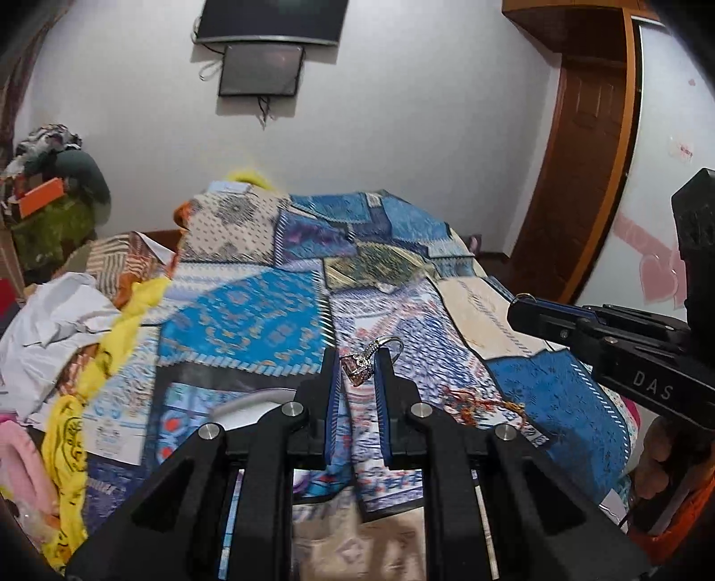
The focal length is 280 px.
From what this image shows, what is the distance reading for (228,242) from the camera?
0.557 meters

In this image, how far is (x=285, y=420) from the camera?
7.4 cm

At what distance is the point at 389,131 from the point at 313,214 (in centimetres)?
98.4

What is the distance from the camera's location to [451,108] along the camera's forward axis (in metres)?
1.380

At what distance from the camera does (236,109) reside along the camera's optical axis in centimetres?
107.4

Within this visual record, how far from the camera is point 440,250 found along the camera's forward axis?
0.727 metres

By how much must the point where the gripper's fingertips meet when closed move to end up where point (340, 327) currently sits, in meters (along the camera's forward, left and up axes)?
(0.228, 0.023, -0.017)

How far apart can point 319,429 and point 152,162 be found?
1.630 metres

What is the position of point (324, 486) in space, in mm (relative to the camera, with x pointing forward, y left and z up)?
(184, 28, -164)

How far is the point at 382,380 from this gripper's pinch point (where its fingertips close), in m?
0.034

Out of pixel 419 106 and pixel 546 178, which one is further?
pixel 546 178

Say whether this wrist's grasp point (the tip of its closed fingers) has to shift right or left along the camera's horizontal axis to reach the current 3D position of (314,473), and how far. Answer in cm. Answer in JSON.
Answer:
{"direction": "left", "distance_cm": 3.8}

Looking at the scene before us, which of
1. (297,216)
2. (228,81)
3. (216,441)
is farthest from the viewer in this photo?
(228,81)

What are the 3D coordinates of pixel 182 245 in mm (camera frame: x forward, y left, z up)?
(555, 420, 102)

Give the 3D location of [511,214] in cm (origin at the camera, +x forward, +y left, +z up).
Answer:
(202.1, -129.9, 62.9)

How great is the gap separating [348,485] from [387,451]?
139 mm

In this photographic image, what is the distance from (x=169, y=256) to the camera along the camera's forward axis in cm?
79.0

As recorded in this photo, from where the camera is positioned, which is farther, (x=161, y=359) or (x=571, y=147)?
(x=571, y=147)

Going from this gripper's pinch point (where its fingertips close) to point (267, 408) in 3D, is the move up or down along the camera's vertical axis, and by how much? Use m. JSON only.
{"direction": "down", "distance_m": 0.075}

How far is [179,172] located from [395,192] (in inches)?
50.49

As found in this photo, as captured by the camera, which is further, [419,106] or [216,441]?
[419,106]

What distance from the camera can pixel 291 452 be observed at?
6.6cm

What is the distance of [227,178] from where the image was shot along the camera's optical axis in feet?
4.171

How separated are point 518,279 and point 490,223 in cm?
53.3

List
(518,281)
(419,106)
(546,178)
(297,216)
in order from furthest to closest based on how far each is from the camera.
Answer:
(518,281), (546,178), (419,106), (297,216)

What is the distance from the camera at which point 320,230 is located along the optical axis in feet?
2.353

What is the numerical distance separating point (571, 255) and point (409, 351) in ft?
6.186
